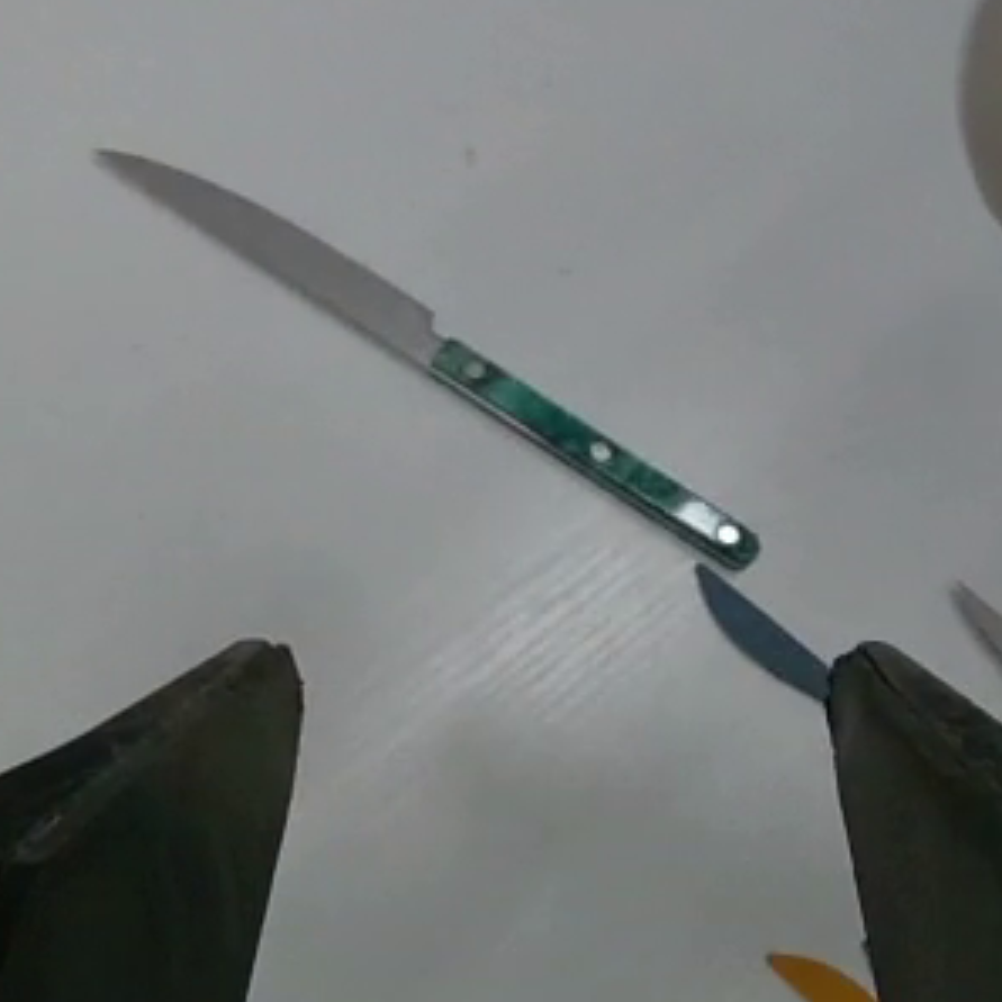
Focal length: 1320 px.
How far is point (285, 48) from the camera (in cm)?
43.3
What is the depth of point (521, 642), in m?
0.38
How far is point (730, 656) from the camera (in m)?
0.40
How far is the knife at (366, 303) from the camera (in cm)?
40.4
